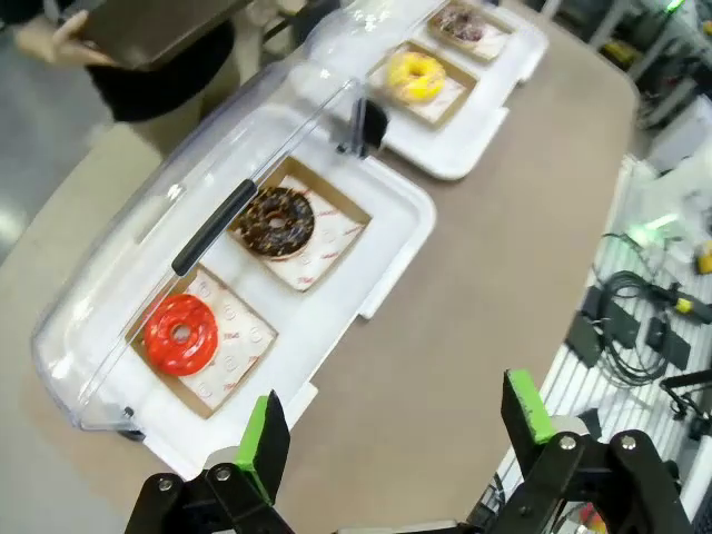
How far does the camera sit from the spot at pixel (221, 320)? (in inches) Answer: 18.2
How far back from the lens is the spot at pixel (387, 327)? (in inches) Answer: 19.2
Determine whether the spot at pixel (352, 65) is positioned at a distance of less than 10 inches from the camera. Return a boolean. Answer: False
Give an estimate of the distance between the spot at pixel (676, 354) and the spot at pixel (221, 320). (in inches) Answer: 34.8
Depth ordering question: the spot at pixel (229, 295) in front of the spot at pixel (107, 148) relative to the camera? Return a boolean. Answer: True
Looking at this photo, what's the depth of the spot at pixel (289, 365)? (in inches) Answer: 17.9
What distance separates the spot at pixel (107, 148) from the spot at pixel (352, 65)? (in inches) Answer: 59.5
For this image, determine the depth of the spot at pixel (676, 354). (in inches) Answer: 26.0
